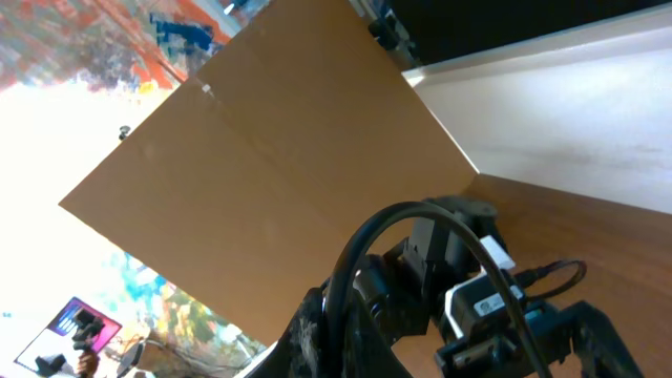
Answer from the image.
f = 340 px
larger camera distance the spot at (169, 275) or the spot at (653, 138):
spot at (169, 275)
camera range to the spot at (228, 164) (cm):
79.9
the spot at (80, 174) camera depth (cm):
209.0
